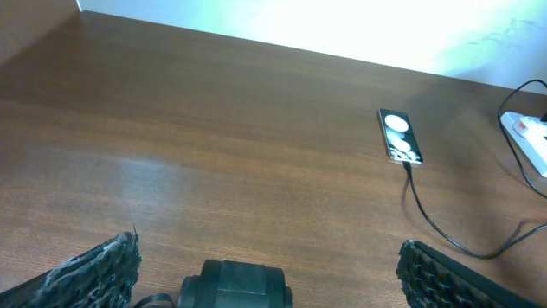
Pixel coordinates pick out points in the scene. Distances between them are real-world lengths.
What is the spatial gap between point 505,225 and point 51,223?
0.739 meters

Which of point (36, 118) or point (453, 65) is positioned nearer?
point (36, 118)

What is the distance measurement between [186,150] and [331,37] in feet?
1.844

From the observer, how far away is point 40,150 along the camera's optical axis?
45.8cm

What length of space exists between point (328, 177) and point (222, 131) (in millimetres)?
223

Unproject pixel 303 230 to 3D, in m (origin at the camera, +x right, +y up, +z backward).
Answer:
(0.046, -0.118, -0.434)

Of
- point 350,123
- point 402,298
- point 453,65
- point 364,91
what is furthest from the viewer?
point 453,65

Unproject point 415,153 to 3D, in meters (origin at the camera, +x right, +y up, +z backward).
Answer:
(0.304, 0.001, -0.597)

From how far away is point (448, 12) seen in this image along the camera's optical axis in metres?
0.740

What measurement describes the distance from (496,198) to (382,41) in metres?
0.508

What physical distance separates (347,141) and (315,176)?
0.431 ft

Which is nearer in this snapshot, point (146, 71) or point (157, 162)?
point (157, 162)

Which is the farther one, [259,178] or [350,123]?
[350,123]

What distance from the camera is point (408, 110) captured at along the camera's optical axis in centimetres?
71.1

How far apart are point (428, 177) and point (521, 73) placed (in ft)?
1.975

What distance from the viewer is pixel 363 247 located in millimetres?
429

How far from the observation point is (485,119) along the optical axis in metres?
0.737

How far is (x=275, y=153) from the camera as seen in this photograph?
0.535m

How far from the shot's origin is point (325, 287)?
1.247 feet

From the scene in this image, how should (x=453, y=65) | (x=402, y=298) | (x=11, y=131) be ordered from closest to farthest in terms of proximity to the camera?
(x=402, y=298) → (x=11, y=131) → (x=453, y=65)

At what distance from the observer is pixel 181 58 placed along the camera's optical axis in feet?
2.327

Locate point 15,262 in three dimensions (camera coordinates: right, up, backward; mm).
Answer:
(-317, -133, -343)

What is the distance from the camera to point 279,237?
420 mm
